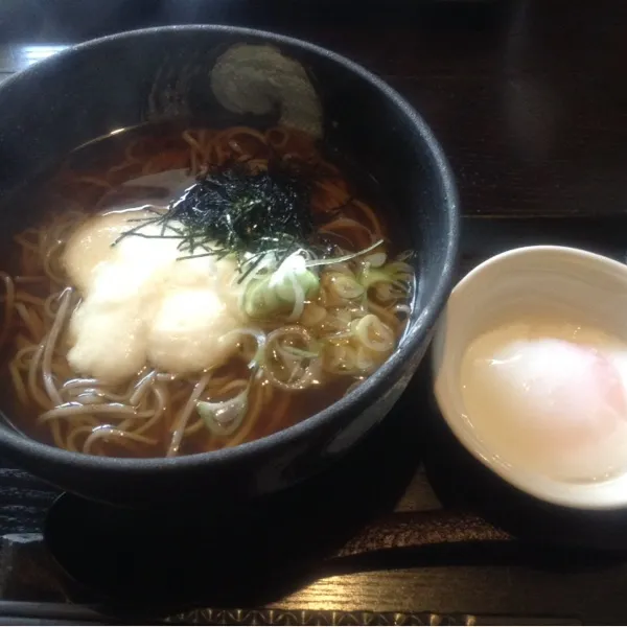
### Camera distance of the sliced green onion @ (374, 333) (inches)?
16.0 inches.

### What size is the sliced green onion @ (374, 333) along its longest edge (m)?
0.017 meters.

